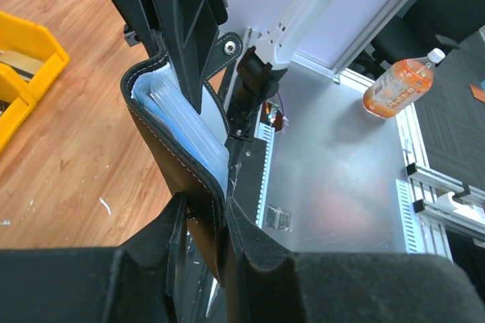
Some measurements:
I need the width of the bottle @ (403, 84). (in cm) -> 10.6 cm.
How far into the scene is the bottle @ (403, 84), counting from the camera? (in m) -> 0.722 m.
